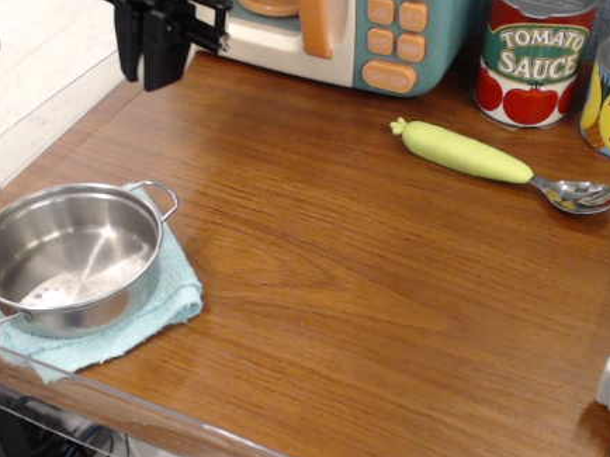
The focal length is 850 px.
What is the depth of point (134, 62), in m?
0.508
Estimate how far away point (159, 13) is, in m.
0.473
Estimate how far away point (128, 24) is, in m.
0.488
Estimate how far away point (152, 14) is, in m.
0.477
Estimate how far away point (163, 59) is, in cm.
48.7
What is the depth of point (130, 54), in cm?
50.1
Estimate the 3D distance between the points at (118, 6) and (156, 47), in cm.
3.2
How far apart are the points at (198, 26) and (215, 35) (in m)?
0.014
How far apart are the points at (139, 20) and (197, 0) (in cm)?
5.2
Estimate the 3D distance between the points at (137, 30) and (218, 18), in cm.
6.1
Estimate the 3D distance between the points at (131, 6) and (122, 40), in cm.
2.2
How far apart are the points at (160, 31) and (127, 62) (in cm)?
3.9
